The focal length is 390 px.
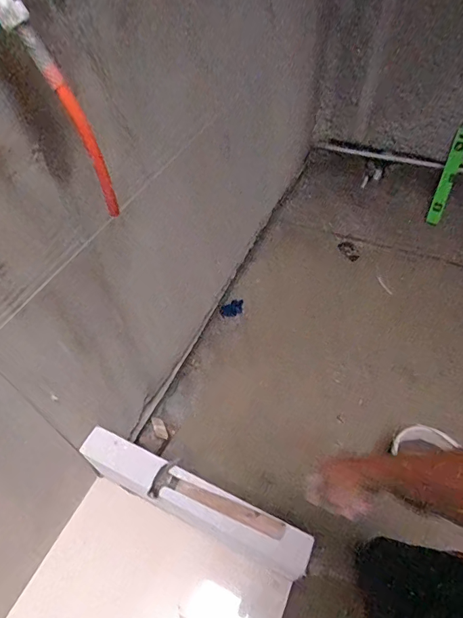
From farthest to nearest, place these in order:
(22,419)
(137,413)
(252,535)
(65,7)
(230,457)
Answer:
(230,457) > (137,413) > (252,535) > (22,419) > (65,7)

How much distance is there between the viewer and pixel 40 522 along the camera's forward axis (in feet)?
3.173

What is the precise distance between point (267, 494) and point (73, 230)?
111.4 centimetres

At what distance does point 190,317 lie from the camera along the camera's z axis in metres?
1.462

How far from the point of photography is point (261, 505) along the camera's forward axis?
1.365 metres

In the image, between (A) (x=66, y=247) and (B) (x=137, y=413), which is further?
(B) (x=137, y=413)

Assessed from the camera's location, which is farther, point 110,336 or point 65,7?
point 110,336

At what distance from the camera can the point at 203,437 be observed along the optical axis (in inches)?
57.42

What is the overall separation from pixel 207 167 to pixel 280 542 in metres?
1.014

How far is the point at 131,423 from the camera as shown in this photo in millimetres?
1291

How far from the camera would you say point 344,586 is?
1.163m

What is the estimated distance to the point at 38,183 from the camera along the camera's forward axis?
2.046 feet

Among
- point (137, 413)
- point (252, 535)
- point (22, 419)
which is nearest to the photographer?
point (22, 419)

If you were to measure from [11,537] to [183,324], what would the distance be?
79.7 cm

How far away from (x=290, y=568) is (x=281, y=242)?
4.517 ft

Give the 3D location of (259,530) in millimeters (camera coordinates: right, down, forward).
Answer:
(63, 496, 872)

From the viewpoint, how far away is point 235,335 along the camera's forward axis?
1.610 metres

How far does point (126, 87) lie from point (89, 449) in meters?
0.847

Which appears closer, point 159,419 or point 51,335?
point 51,335

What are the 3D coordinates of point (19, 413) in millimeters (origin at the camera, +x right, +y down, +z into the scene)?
(-417, 206, 766)

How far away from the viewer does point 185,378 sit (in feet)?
5.102

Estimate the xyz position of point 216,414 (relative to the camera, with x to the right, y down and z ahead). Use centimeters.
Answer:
(-5.9, 41.0, 151.7)

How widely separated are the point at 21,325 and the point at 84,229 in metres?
0.213
